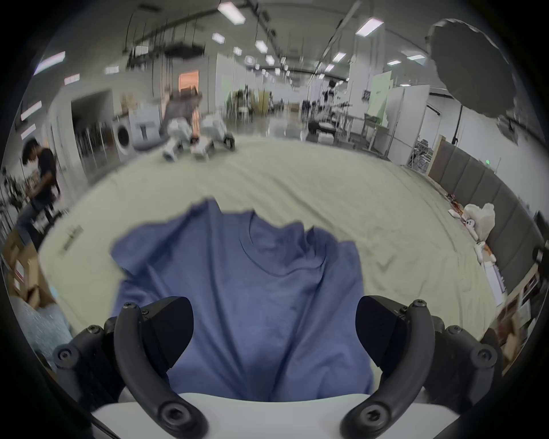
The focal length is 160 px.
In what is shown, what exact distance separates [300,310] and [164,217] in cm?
32.4

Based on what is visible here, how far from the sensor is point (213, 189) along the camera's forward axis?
0.41 m

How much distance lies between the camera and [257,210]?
1.144 feet

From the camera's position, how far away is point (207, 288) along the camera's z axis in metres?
0.20

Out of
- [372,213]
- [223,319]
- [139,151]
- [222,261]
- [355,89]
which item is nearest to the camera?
[223,319]

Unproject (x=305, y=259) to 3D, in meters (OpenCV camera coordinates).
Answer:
(0.050, 0.064, 0.254)

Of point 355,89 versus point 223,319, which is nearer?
point 223,319

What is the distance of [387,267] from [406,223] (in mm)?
225

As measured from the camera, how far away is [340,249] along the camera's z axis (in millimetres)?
276

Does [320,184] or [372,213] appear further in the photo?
[320,184]

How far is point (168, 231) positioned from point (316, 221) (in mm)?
291

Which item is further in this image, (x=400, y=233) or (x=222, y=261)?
(x=400, y=233)

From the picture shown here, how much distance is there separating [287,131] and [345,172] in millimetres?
3812

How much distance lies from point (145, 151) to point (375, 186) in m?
1.70

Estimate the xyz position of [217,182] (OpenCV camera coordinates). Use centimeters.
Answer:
(-16.4, -10.7, 43.7)

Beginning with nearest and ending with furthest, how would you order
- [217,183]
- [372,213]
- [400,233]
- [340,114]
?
[400,233] < [372,213] < [217,183] < [340,114]

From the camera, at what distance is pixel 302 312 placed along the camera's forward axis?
0.618 feet

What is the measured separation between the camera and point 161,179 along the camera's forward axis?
0.45m

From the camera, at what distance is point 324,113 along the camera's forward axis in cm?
328.9

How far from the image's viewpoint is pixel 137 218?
0.963 feet

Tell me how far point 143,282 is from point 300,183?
0.45m

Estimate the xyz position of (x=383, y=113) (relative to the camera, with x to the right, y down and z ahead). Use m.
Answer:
(2.436, -2.389, 2.580)

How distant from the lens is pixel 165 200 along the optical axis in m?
0.36
